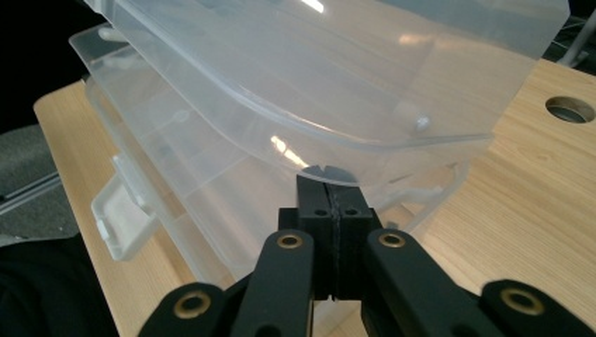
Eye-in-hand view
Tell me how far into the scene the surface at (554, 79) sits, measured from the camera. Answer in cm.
Around 40 cm
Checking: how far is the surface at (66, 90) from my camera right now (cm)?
Around 49 cm
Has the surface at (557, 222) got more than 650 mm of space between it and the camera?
No
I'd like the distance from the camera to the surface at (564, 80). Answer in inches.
Around 16 in
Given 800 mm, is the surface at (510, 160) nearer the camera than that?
Yes
